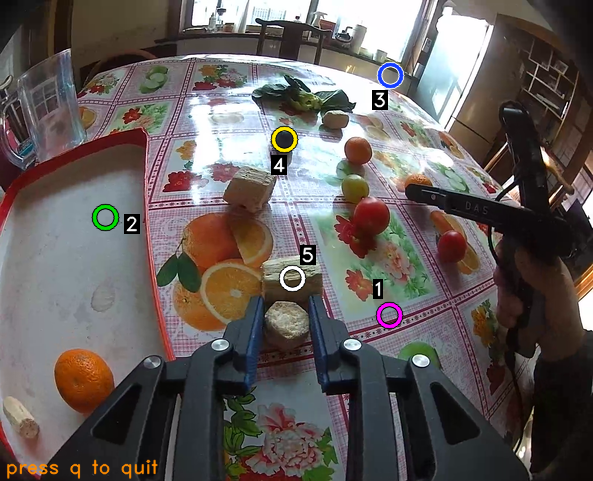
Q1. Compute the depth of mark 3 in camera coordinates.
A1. 125.1 centimetres

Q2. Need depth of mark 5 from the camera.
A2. 12.2 centimetres

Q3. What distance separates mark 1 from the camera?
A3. 14.4 centimetres

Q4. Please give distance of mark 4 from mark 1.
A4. 19.7 centimetres

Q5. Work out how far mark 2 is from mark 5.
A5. 15.9 centimetres

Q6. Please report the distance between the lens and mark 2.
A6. 14.5 centimetres

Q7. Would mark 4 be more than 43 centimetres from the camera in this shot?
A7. no

